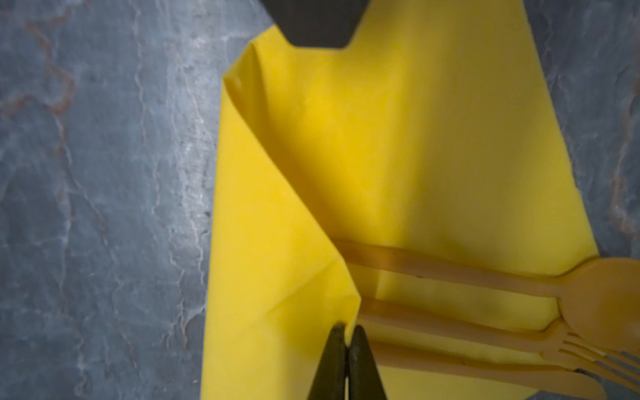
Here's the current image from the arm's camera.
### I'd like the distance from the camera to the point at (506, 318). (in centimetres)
~12.0 centimetres

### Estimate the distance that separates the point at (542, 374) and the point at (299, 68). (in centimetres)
~17.6 centimetres

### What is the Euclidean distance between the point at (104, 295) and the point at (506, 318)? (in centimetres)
~17.4 centimetres

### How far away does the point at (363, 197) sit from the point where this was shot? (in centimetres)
~10.3 centimetres

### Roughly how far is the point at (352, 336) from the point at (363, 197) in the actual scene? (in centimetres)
~4.5 centimetres

